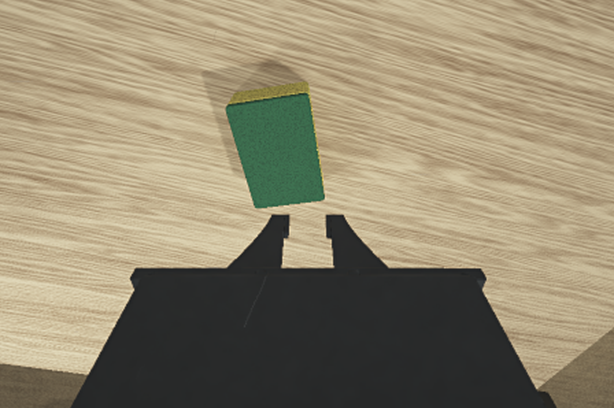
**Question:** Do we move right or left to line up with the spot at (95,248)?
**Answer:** left

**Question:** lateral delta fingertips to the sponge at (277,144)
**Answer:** left 2.7 centimeters

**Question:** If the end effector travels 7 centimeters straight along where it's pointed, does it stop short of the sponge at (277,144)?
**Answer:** yes

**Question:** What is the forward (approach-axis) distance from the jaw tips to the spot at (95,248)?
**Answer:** around 17.7 centimeters

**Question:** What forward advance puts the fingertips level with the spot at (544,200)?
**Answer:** around 17.8 centimeters

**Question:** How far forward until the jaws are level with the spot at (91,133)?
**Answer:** around 17.8 centimeters

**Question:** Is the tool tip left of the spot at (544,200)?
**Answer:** yes

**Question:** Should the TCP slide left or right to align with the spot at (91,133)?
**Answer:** left

